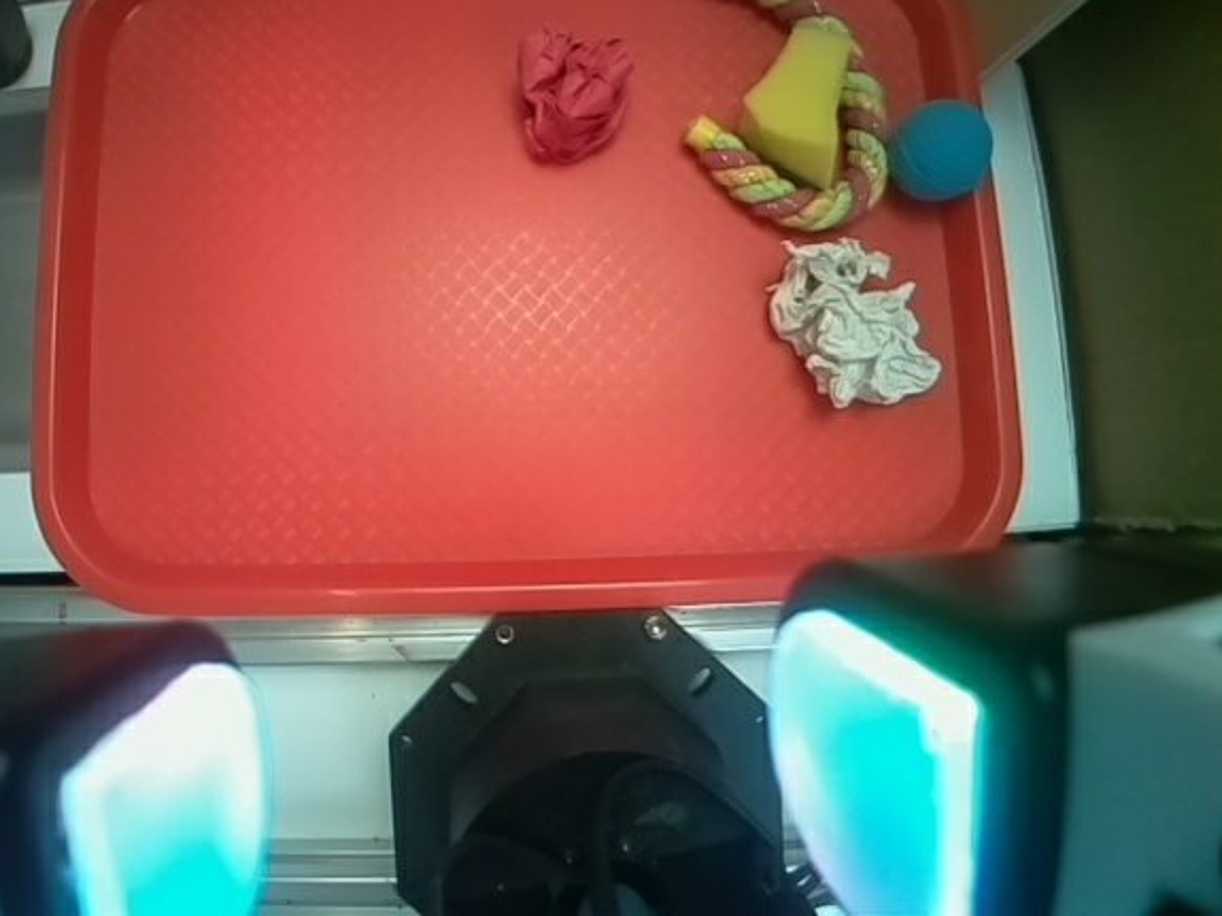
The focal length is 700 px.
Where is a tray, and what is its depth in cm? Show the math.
Position in the image: (304, 428)
Opposite edges: (39, 273), (999, 251)
Span in pixels = sqrt((999 - 39)**2 + (273 - 251)**2) = 960 px
Actual span ~ 41.2 cm
Depth = focal length * actual span / span in pixels = 700 * 41.2 / 960 = 30.0 cm
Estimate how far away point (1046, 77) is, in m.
0.297
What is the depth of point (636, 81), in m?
0.310
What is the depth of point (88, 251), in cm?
30.1
